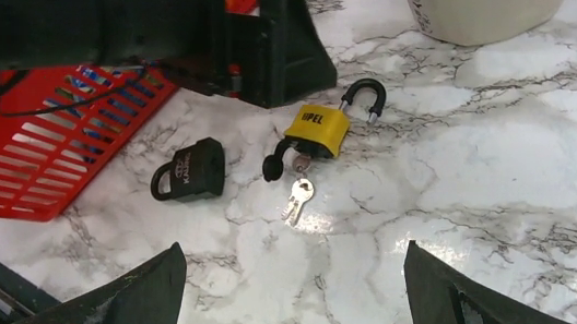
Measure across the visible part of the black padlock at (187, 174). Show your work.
Actual size ≈ 5.0 cm
Opposite edges: (186, 148), (189, 198)
Size in pixels = √((189 − 186)² + (198 − 148)²) = 50 px
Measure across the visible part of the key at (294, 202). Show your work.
Actual size ≈ 4.0 cm
Opposite edges: (285, 219), (309, 180)
Size in pixels = √((309 − 285)² + (219 − 180)²) = 46 px
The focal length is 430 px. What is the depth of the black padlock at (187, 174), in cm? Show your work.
Distance from the camera = focal length × actual size / size in pixels = 430 × 5.0 / 50 = 43.0 cm
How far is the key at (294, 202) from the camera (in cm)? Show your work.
Distance from the camera = focal length × actual size / size in pixels = 430 × 4.0 / 46 = 37.4 cm
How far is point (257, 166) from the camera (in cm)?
40.5
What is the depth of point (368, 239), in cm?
33.4
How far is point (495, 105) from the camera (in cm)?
31.9
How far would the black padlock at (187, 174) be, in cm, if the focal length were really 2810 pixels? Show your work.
Distance from the camera = focal length × actual size / size in pixels = 2810 × 5.0 / 50 = 281.0 cm
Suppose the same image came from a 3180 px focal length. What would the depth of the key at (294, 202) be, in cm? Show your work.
Distance from the camera = focal length × actual size / size in pixels = 3180 × 4.0 / 46 = 276.5 cm
